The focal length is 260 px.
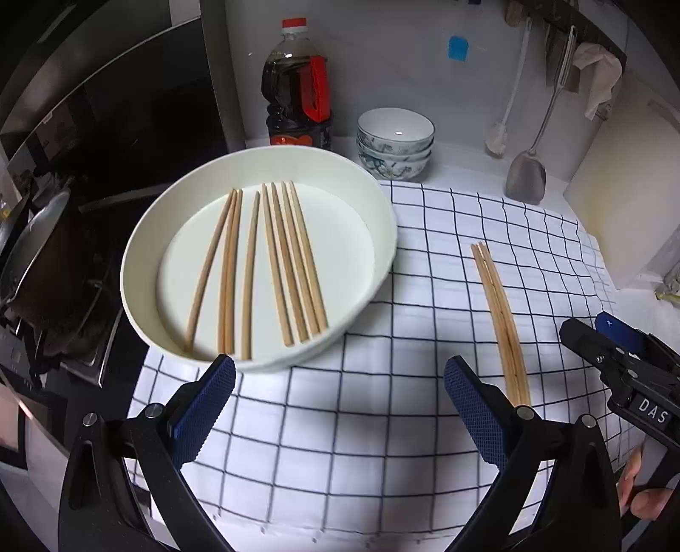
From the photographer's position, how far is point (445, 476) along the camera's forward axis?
175 millimetres

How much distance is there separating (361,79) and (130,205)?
493 mm

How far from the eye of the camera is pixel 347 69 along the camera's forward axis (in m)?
0.31

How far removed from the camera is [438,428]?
0.20 metres

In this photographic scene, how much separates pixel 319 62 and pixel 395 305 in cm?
31.2

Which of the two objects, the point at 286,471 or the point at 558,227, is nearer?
the point at 286,471

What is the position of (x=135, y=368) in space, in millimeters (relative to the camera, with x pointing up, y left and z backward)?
(-96, 233, -218)

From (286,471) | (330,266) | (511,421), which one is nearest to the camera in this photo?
(511,421)

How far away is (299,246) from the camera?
285 millimetres

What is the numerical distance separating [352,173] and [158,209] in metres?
0.24

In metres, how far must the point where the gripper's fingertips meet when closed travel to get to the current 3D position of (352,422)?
0.12

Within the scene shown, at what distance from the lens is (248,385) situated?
0.22 m

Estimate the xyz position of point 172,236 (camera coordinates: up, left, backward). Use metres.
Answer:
(0.064, 0.222, -0.292)

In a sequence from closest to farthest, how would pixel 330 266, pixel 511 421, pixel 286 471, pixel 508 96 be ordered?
1. pixel 511 421
2. pixel 286 471
3. pixel 330 266
4. pixel 508 96

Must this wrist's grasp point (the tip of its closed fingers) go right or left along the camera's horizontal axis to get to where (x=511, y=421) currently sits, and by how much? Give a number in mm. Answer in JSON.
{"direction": "right", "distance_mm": 54}

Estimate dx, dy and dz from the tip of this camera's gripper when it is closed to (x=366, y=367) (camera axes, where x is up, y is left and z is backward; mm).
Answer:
(-44, -25, -106)

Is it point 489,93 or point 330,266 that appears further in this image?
point 489,93

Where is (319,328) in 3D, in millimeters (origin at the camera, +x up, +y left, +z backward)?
(-40, 19, -233)

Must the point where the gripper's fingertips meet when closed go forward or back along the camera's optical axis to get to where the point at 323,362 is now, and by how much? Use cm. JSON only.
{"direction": "forward", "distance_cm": 10.9}

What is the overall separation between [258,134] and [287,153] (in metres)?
0.17

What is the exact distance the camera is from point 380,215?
10.32 inches

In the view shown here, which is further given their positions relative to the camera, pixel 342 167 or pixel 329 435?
pixel 342 167

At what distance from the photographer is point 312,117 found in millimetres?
303

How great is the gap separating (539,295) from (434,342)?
18.5 cm

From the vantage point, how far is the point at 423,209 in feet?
1.14

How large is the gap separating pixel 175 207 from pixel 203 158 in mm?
138

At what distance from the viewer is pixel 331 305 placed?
24.7 centimetres
